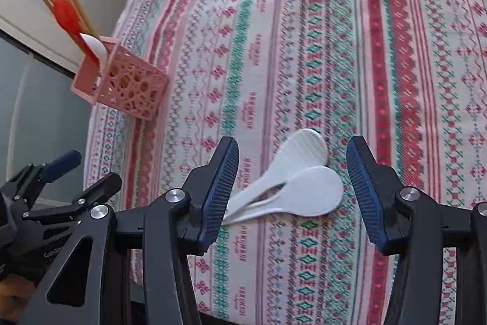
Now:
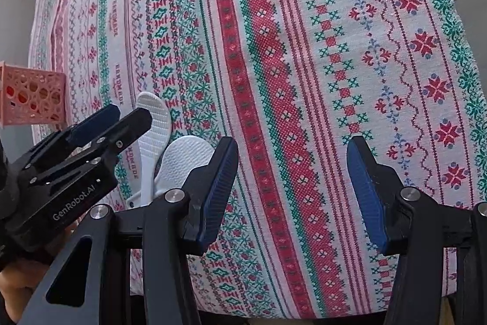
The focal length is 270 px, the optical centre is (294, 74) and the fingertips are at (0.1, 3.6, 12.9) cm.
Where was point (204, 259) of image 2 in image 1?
[292, 278]
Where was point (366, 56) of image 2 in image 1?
[470, 138]
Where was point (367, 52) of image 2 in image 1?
[472, 136]
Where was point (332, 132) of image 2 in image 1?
[441, 184]
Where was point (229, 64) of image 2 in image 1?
[377, 123]
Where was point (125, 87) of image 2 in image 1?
[259, 115]
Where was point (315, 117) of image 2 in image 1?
[432, 173]
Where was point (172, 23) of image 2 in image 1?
[327, 76]
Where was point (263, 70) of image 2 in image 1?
[402, 134]
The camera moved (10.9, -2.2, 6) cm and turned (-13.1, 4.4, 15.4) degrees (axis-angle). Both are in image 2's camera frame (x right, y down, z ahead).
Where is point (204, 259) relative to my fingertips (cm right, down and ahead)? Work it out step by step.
Same point in image 1: (292, 278)
Lens distortion: too large to triangulate
Estimated depth ~ 18.9 cm
Right of the camera ~ -8.0 cm
Down from the camera ~ 16.5 cm
Offset = (right, down, depth) - fingertips = (-8.0, 16.5, 18.9) - (0.1, 3.6, 12.9) = (-8.1, 12.9, 6.0) cm
Is that point where the fingertips would close? no
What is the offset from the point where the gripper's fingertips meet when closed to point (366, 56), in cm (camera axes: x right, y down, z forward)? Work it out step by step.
Same point in image 1: (470, 138)
Lens distortion: too large to triangulate
Estimated depth ~ 16.6 cm
Right of the camera ~ 4.6 cm
Down from the camera ~ -1.1 cm
Offset = (right, down, depth) - fingertips = (4.6, -1.1, 16.6) - (0.1, 3.6, 12.9) = (4.5, -4.7, 3.7) cm
Is that point where the fingertips would close? no
